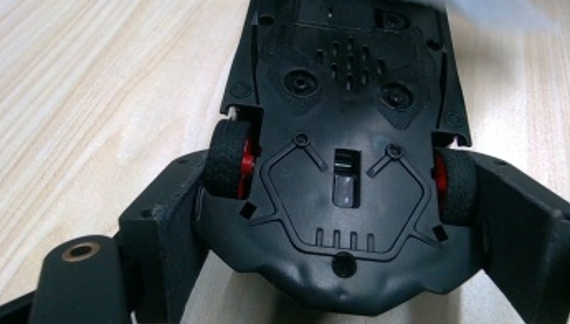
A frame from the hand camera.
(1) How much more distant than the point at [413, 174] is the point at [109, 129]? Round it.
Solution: 7 cm
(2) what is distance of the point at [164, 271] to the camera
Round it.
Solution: 6 cm
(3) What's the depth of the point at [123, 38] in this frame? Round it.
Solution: 17 cm
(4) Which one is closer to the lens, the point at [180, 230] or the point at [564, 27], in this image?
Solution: the point at [180, 230]
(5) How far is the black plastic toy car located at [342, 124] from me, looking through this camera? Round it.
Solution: 8 cm
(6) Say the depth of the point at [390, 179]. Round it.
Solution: 8 cm
